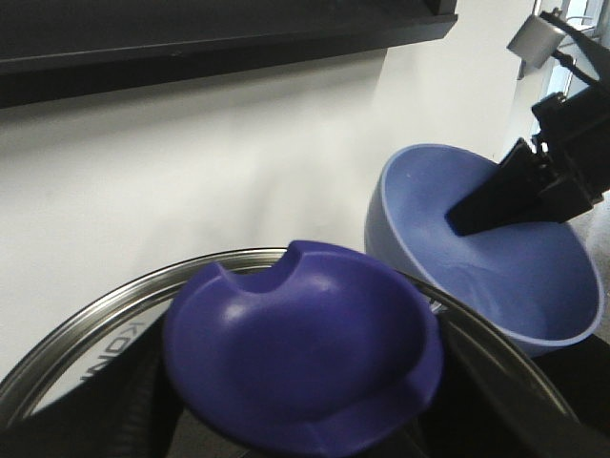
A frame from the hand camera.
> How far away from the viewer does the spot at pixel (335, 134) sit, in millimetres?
507
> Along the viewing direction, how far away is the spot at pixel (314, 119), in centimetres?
47.4
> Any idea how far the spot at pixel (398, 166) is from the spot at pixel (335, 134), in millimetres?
207
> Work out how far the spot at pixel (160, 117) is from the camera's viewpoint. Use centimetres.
35.2
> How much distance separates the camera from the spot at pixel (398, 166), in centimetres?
30.9
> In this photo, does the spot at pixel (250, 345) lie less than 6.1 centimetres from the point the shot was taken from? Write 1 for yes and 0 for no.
0
